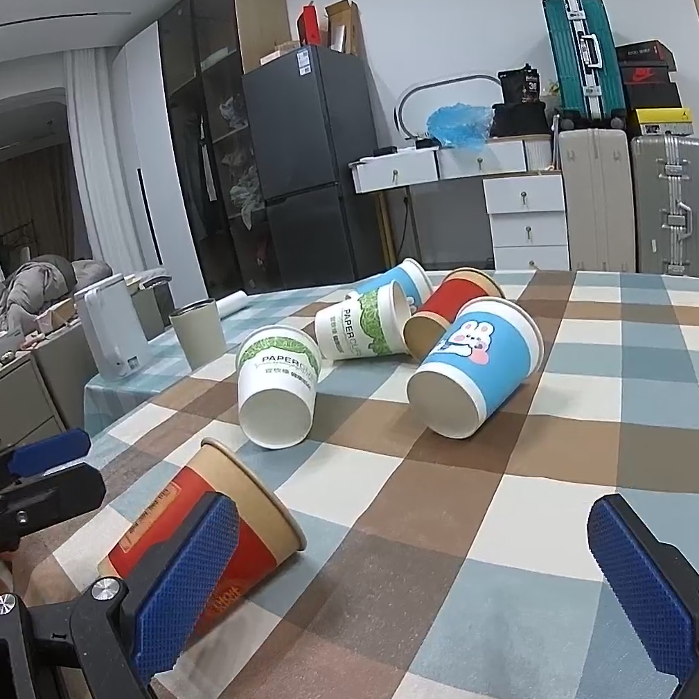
[request] If the image were mirrored left-to-right, which side would the blue cup at 491,348 be on relative to the white-and-green cup at 280,360, left or right?
[reply] Left
[request] From the camera's view, does putting your hand on the right side of the blue cup at 491,348 and pushing move the blue cup at 491,348 toward the white-and-green cup at 280,360?
[reply] Yes
